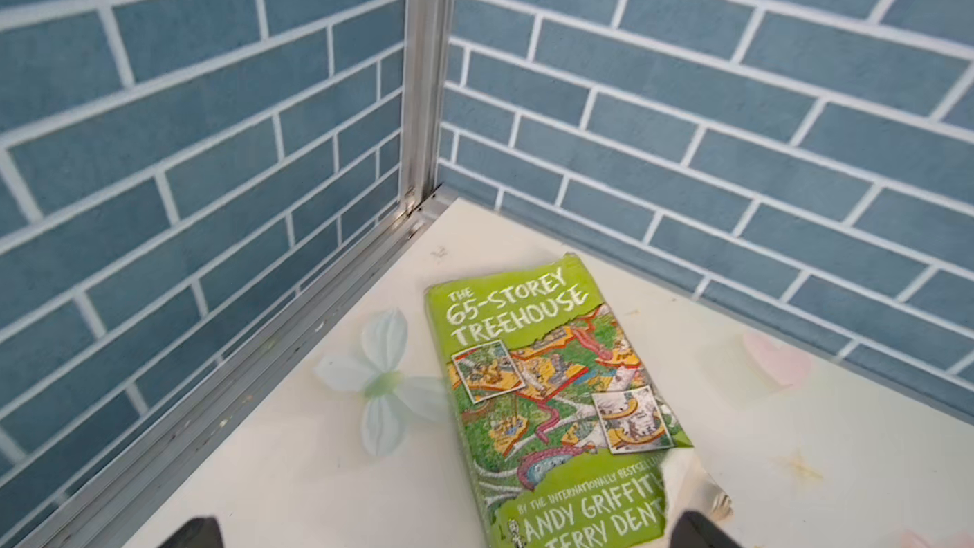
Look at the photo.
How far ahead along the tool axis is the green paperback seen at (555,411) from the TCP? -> The axial distance from the jaws to the green paperback seen at (555,411) is 15.6 centimeters.
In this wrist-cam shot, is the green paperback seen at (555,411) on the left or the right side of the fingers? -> To reach the green paperback seen at (555,411), the hand has to go right.
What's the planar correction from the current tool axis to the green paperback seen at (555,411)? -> The alignment correction needed for the green paperback seen at (555,411) in gripper coordinates is 7.0 centimeters to the right and 12.3 centimeters down.
